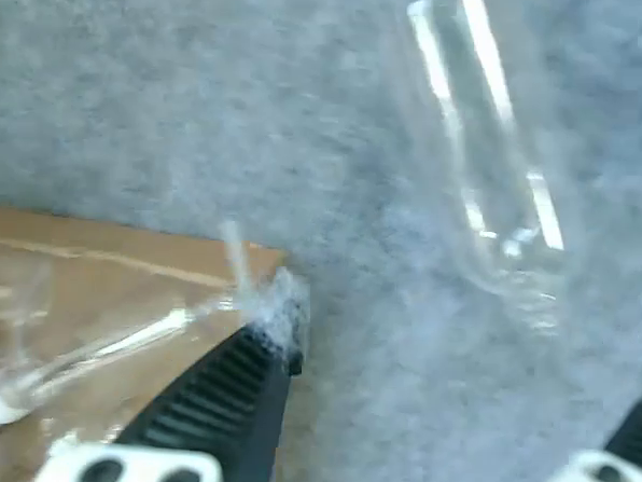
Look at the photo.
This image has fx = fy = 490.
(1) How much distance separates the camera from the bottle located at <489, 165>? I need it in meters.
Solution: About 0.170 m.
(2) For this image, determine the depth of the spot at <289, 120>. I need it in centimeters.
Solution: About 17.3 cm.
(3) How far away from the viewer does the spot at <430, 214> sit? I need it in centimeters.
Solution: About 17.9 cm.
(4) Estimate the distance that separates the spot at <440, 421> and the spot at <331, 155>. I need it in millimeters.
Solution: About 124 mm.
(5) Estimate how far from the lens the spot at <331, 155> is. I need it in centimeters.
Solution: About 17.6 cm.
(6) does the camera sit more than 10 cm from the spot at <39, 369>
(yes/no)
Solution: Yes.
